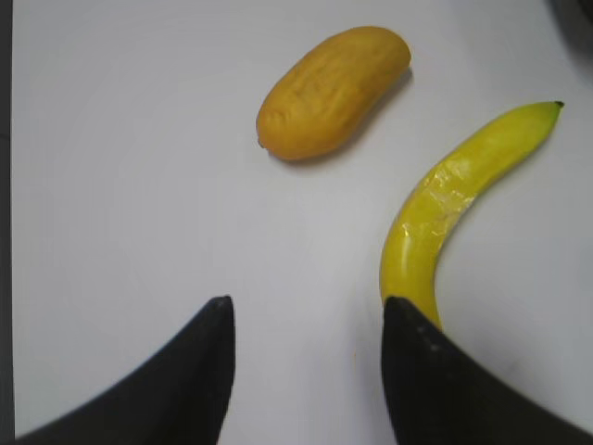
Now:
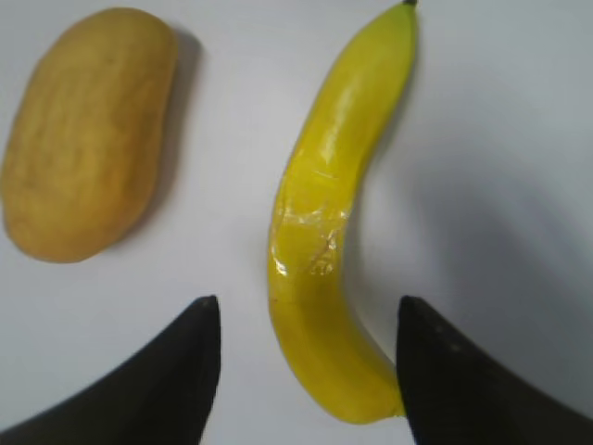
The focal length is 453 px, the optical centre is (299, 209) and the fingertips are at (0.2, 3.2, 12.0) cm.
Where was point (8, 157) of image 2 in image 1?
[291, 75]
